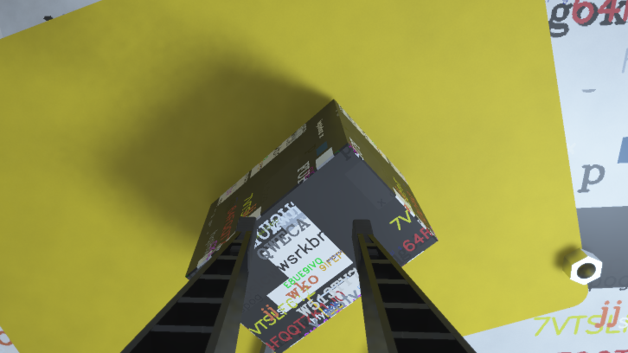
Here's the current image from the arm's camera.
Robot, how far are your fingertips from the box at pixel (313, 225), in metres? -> 0.042 m
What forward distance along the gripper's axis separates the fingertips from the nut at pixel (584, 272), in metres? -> 0.114 m
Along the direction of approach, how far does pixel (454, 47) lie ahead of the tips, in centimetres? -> 11.4 cm
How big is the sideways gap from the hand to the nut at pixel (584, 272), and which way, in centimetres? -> Right 18.7 cm
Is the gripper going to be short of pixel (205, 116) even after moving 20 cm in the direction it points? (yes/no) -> No
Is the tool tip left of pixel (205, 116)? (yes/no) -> No
